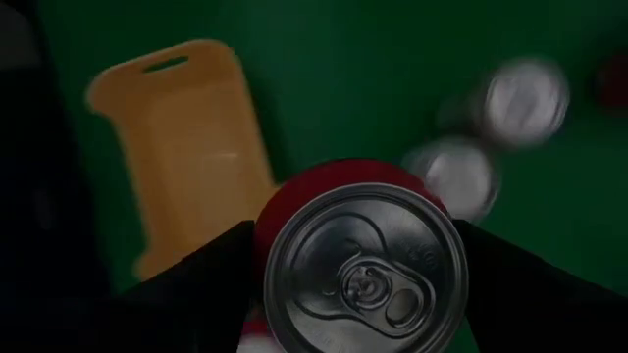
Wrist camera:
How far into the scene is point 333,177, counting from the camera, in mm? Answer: 94 mm
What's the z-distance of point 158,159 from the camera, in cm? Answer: 36.4 cm
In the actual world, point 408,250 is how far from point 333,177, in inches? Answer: 1.2 in
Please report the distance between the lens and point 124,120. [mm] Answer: 341 mm
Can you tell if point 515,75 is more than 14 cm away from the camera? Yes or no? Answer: yes
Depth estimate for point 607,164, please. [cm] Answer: 33.7 cm
